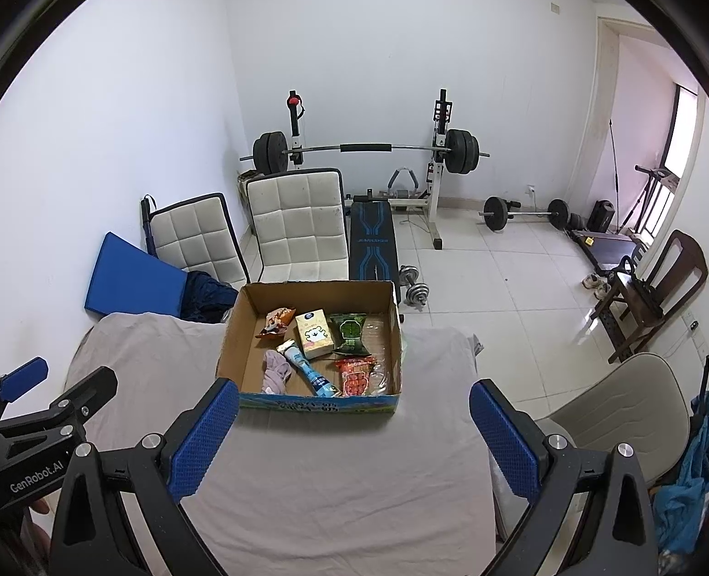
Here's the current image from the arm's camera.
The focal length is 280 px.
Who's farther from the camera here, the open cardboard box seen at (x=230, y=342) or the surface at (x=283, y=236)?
The surface at (x=283, y=236).

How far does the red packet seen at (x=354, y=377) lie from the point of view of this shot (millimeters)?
Approx. 525mm.

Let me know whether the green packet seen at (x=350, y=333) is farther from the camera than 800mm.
Nope.

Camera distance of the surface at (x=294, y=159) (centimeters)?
Approx. 176cm.

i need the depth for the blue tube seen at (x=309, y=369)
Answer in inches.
Approx. 21in.

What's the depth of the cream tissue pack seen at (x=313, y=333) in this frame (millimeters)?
Approx. 580mm.

